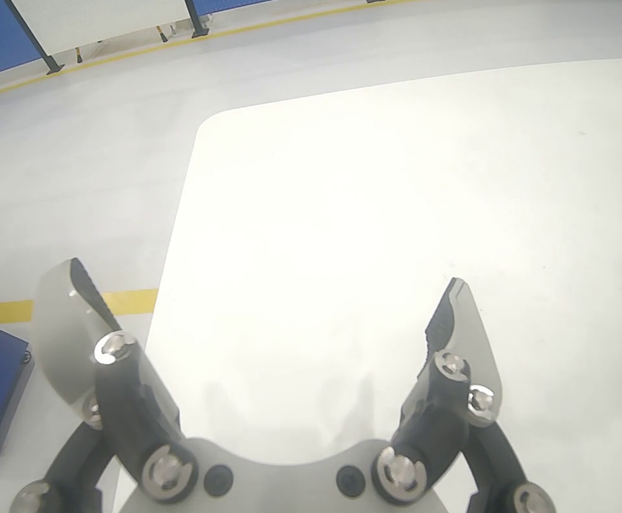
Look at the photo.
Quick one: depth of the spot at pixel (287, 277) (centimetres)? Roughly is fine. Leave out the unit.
32
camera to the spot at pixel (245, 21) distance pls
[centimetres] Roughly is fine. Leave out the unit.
271
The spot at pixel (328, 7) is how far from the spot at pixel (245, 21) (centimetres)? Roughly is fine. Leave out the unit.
73
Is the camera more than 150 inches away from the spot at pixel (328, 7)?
no
